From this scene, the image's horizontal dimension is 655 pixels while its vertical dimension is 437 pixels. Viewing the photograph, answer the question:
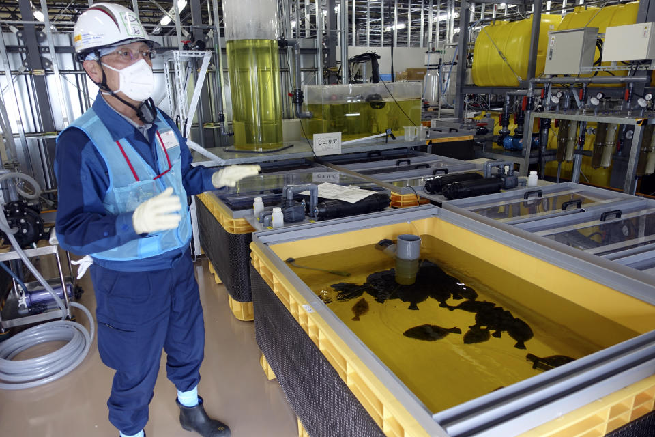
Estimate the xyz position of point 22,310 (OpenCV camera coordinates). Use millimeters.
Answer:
(-1974, 593, 2799)

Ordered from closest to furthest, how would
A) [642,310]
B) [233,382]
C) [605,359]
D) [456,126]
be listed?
[605,359] < [642,310] < [233,382] < [456,126]

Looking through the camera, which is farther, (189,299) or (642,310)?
(189,299)

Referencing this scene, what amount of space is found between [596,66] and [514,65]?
4.67ft

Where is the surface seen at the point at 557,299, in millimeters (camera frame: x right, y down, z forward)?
(793, 279, 1495)

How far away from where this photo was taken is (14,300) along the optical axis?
3.02 m

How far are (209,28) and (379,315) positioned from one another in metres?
3.96

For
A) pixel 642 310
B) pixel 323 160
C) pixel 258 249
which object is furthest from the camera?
pixel 323 160

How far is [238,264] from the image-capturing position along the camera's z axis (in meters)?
2.38

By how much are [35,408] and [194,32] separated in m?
3.33

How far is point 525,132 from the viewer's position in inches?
184

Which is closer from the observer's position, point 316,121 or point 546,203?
point 546,203

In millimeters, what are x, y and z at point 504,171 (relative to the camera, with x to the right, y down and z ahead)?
(1051, -277, 2568)

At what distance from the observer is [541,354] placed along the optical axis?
1376mm

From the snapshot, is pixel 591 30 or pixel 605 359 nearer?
pixel 605 359

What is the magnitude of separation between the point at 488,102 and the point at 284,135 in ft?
15.9

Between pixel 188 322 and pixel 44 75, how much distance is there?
4.95 meters

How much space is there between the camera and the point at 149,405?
6.66ft

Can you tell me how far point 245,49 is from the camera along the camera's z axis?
3.19 m

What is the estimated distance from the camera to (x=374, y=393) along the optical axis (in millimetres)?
914

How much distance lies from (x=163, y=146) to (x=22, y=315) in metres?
2.08

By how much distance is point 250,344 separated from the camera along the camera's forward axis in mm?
2479

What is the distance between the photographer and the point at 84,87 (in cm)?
550
